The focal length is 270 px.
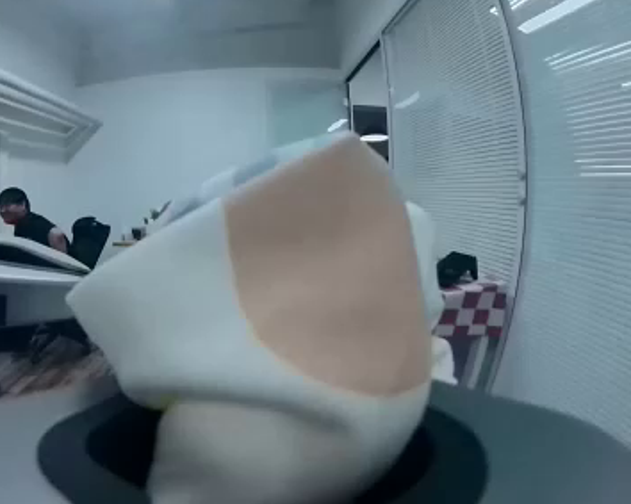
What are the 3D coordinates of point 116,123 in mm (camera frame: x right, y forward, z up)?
(-2083, 2177, 1390)

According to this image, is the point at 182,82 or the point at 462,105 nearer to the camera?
the point at 462,105

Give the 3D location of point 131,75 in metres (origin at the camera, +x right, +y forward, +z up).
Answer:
(-1.926, 2.111, 1.946)

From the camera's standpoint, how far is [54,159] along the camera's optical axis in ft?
6.582

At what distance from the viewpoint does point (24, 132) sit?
5.097 ft

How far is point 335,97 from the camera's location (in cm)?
263.5

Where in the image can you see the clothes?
[273, 310]

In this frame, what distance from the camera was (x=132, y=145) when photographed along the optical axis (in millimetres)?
2264

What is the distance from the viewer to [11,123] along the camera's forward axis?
1371mm

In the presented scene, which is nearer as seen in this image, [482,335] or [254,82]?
[482,335]

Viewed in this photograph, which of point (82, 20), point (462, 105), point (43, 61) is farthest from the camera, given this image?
point (82, 20)

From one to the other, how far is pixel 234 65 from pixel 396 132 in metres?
1.851

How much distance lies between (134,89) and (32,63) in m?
1.152

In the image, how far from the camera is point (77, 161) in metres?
2.141

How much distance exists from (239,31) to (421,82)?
2.139 metres

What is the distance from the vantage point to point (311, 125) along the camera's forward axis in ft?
8.620

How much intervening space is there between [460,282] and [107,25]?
410.0 centimetres

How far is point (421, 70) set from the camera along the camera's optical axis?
1.470 meters
